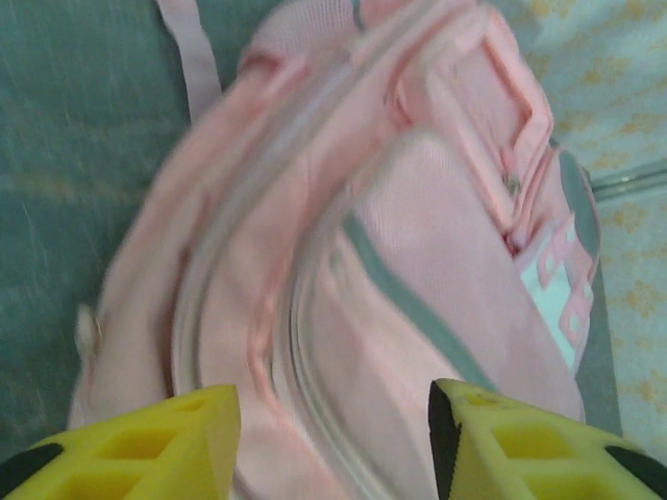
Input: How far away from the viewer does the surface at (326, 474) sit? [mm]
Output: approximately 142 millimeters
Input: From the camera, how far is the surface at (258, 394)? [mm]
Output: approximately 139 millimeters
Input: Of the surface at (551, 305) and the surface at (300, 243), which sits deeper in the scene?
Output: the surface at (551, 305)
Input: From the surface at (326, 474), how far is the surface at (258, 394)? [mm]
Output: approximately 37 millimeters
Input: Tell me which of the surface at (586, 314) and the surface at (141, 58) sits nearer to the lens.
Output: the surface at (141, 58)
